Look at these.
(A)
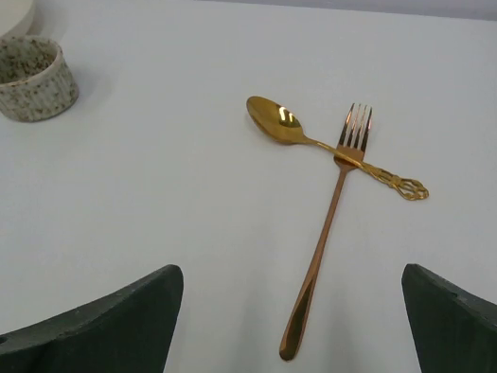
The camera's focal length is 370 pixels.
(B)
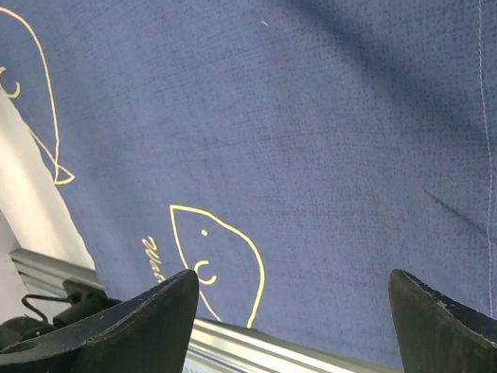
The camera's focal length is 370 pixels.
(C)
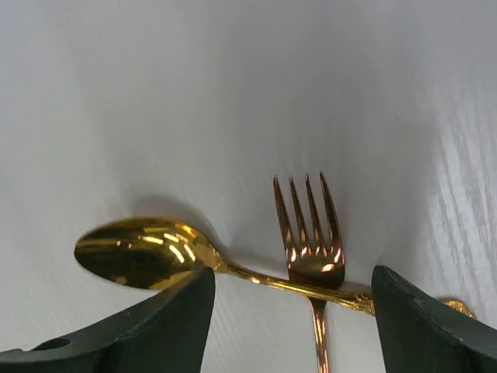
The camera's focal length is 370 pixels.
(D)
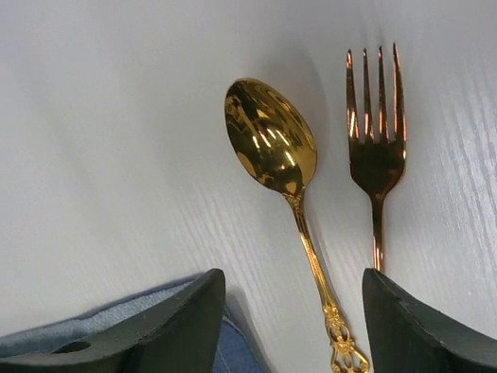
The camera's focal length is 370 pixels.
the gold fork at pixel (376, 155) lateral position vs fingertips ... Right by 1.4 in
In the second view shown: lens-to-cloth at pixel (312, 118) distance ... 9.8 in
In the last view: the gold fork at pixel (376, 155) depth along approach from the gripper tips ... 1.5 in
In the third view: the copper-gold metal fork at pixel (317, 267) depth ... 5.8 in
